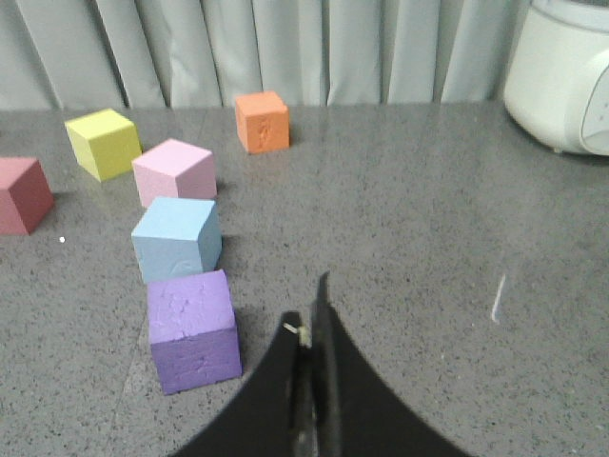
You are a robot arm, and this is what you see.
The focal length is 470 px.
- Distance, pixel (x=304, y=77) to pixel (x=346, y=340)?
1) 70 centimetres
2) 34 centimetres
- 1)
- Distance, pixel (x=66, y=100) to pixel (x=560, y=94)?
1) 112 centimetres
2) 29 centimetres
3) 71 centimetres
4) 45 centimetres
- 3)
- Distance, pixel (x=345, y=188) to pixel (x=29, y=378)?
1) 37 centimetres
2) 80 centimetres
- 1)
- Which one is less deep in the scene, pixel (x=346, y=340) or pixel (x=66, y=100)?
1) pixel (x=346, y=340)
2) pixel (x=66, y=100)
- 1)
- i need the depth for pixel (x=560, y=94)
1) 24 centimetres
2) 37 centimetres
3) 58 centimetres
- 3)
